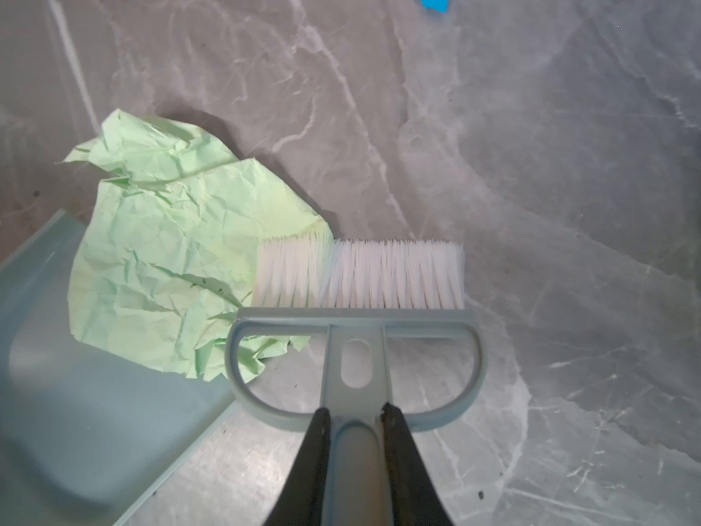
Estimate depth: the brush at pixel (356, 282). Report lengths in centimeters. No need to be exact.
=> 15 centimeters
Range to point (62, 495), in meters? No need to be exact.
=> 0.16 meters
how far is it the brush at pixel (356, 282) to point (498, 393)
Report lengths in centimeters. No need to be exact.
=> 9 centimeters
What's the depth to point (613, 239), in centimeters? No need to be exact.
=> 15 centimeters
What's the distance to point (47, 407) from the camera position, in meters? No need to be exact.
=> 0.16 meters
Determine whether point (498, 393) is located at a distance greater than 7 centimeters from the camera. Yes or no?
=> Yes
